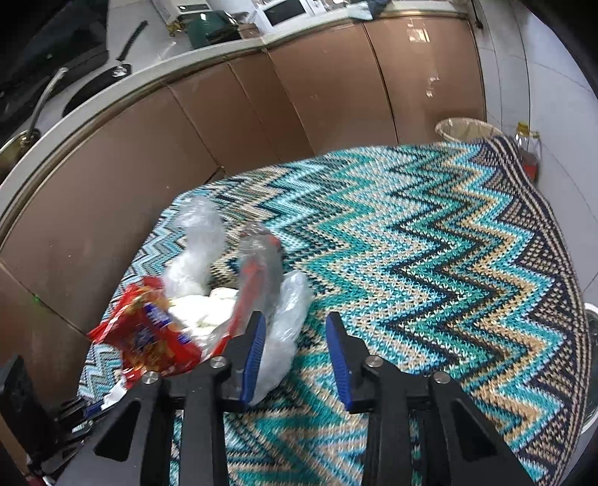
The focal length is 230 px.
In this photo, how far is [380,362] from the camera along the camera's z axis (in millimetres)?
77

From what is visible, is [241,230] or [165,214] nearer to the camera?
[241,230]

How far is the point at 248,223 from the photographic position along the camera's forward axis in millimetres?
263

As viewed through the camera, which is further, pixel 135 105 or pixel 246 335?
pixel 135 105

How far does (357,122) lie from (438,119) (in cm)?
38.2

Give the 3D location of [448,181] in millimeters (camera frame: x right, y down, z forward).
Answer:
(152, -78, 182)

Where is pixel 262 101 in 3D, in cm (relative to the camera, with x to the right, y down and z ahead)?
(-12.9, -62.6, 74.6)

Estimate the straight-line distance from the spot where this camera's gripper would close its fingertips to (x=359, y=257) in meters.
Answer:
0.077

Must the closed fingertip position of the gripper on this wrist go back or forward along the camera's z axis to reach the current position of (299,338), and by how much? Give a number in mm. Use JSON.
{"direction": "forward", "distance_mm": 24}

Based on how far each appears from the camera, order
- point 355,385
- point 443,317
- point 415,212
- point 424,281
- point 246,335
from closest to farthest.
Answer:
1. point 355,385
2. point 246,335
3. point 443,317
4. point 424,281
5. point 415,212

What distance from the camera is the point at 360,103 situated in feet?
2.675

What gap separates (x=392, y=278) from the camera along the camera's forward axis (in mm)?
153

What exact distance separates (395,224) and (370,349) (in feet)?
0.350

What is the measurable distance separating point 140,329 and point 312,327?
11.8 centimetres

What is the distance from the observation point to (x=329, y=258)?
187 mm

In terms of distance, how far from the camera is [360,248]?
180mm

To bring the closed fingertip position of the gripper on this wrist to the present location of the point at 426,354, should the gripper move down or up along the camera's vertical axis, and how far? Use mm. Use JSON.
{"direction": "down", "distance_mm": 19}

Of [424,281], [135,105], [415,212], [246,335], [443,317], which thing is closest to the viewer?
[246,335]

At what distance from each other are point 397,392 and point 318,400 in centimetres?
7.7

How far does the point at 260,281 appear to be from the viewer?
147mm

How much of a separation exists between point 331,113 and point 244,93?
43.9cm

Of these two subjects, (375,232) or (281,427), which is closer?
(281,427)

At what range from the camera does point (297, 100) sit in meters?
0.894

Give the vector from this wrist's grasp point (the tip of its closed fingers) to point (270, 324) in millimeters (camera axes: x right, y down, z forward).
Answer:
(-17, 3, 8)

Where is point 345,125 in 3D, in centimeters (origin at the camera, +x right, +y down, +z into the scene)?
(23.6, -63.7, 93.7)

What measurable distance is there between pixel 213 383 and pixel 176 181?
0.561m

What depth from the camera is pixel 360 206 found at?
20.8 centimetres
